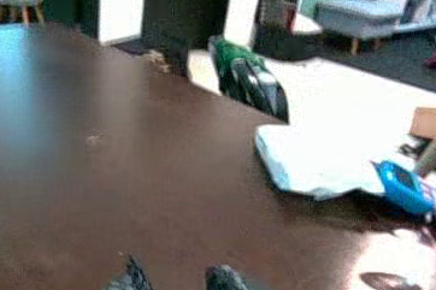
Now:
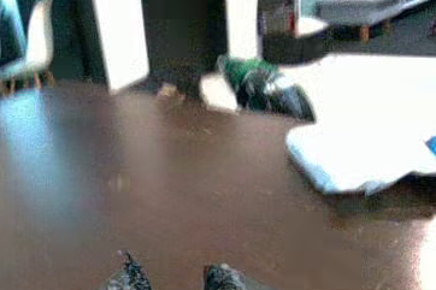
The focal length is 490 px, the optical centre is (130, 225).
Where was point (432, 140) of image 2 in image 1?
[382, 164]
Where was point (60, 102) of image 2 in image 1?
[46, 44]
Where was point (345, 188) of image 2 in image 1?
[298, 189]
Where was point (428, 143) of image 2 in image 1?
[377, 166]
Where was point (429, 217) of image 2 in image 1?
[362, 231]
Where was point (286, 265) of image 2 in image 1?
[229, 247]
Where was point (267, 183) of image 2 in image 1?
[230, 170]
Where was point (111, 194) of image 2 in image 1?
[82, 147]
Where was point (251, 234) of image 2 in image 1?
[204, 213]
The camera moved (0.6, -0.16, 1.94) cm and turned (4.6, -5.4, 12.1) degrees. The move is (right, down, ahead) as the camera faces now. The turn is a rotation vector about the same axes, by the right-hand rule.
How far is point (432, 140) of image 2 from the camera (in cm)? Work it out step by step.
In image 1: (382, 164)
Lens distortion: small
With the camera's turn undone = (382, 164) rotated by (-4.6, 5.4, -12.1) degrees = (424, 143)
Shift in x = 424 - 432 = -8 px, too small to triangulate
Depth ≈ 41.2 cm
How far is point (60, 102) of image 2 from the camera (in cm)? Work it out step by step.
In image 1: (46, 44)
Lens distortion: small
With the camera's turn undone = (46, 44) rotated by (-4.6, 5.4, -12.1) degrees = (64, 105)
Shift in x = 64 - 60 = 4 px, too small to triangulate
Depth ≈ 89.6 cm
